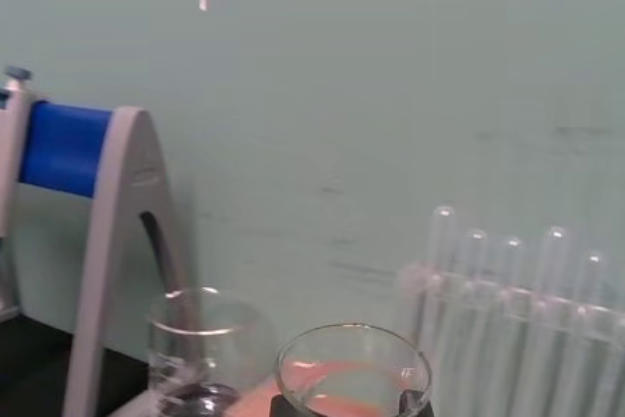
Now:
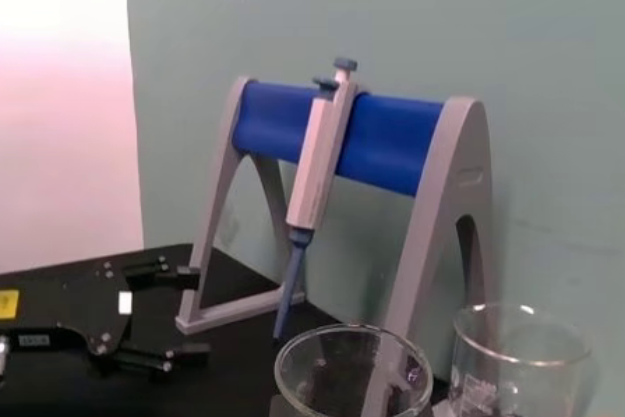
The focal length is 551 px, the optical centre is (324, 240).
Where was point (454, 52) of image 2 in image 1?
[134, 64]
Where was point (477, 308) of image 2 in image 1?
[170, 296]
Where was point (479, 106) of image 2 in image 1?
[145, 114]
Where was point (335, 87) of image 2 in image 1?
[7, 95]
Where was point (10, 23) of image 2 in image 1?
out of view
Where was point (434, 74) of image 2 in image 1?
[120, 84]
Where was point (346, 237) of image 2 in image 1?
[55, 245]
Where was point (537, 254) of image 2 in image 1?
[222, 242]
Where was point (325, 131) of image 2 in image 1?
[2, 139]
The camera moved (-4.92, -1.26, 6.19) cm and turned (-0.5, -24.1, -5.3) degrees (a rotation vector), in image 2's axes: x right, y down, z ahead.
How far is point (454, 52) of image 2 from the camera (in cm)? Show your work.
Match in image 1: (134, 64)
Lens distortion: small
Corrected for the turn = (134, 64) rotated by (0.5, 24.1, 5.3) degrees = (389, 61)
Parallax in x = 389 - 454 = -65 px
Pixels from centre = 389 - 324 = 65 px
Depth = (focal length * move right - pixels from centre * move ahead) / parallax = (551 * (-4.92) - 65 * 6.19) / (-65) = (-2710.92 - 402.35) / (-65) = -3113.27 / (-65) = 47.9 cm
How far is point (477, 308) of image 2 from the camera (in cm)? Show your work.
Match in image 1: (170, 296)
Lens distortion: small
Corrected for the turn = (170, 296) rotated by (0.5, 24.1, 5.3) degrees = (402, 286)
Parallax in x = 402 - 477 = -75 px
Pixels from centre = 402 - 324 = 78 px
Depth = (focal length * move right - pixels from centre * move ahead) / parallax = (551 * (-4.92) - 78 * 6.19) / (-75) = (-2710.92 - 482.82) / (-75) = -3193.74 / (-75) = 42.6 cm
